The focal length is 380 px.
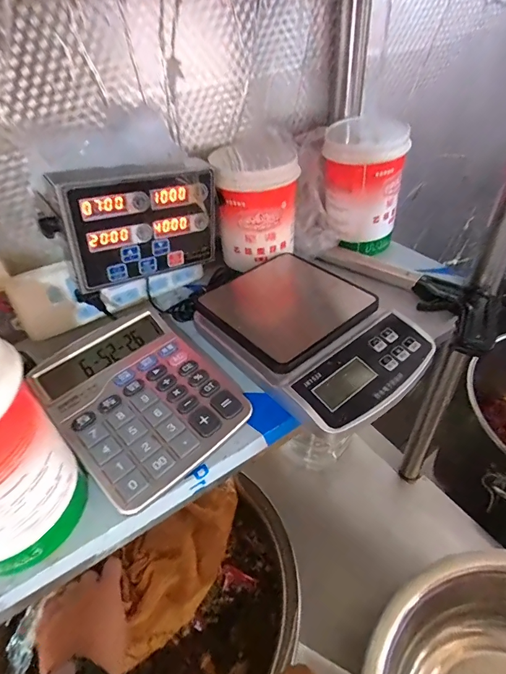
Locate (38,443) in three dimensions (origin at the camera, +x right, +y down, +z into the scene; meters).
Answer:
(-0.140, 0.070, 0.245)

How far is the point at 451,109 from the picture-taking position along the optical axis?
709 millimetres

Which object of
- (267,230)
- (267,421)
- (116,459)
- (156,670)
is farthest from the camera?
(156,670)

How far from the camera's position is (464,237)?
104.6 centimetres

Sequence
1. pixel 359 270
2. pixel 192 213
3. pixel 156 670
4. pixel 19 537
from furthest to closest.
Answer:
pixel 156 670 → pixel 359 270 → pixel 192 213 → pixel 19 537

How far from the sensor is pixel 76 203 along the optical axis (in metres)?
0.339

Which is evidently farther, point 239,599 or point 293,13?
point 239,599

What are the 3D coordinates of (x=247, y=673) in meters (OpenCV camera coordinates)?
(-0.009, 0.521, 0.583)

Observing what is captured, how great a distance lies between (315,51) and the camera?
483mm

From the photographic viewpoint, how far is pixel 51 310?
1.378ft

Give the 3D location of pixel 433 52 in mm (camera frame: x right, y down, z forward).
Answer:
(277, -437, 577)

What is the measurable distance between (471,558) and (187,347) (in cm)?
50.4

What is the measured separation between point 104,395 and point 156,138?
262 millimetres

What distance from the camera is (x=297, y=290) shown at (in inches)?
22.48

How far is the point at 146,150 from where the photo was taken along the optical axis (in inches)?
15.24

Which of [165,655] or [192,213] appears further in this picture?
[165,655]

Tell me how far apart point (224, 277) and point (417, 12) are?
0.531 meters

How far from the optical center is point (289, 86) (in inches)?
19.20

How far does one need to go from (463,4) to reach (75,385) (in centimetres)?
77.1

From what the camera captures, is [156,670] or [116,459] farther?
[156,670]

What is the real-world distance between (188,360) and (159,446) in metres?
0.095

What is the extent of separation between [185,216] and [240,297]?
20.4cm

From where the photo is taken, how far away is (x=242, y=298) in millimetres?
596
